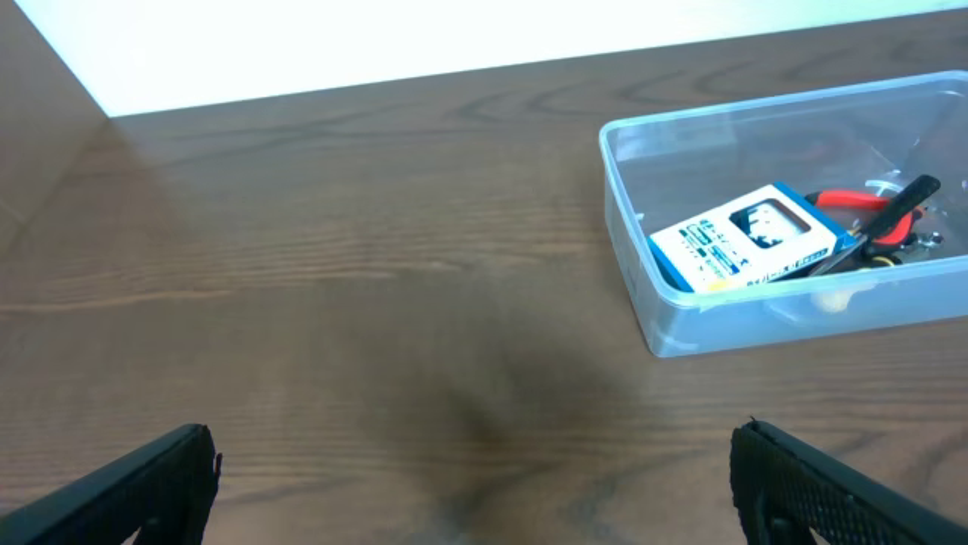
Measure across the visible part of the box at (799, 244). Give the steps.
Physical size ≈ 19.8 cm
Opposite edges: (779, 97), (813, 337)
Size in pixels = √((813 - 779)² + (337 - 97)²) = 242 px
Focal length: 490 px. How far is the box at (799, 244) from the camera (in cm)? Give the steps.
Distance from the camera = focal length × physical size / size in pixels = 490 × 19.8 / 242 = 40.1 cm
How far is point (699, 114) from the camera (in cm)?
40.4
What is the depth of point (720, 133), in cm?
42.1
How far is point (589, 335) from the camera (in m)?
0.398
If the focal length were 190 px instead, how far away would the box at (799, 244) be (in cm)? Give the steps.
Distance from the camera = focal length × physical size / size in pixels = 190 × 19.8 / 242 = 15.5 cm
